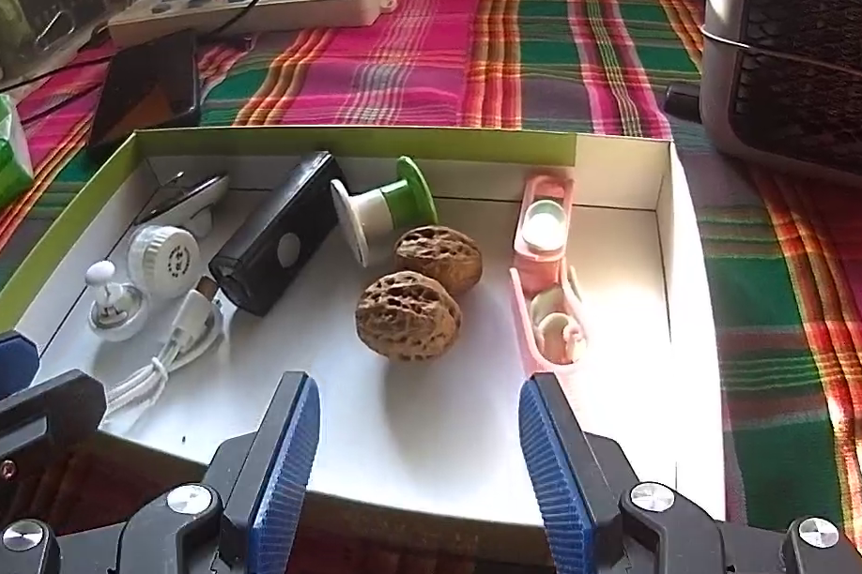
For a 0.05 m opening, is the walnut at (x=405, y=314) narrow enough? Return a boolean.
true
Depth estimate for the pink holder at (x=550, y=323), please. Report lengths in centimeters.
17.1
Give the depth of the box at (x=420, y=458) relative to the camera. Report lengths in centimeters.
16.0
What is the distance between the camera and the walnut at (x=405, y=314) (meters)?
0.166
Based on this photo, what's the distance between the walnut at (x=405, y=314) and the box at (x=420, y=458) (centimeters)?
4.2
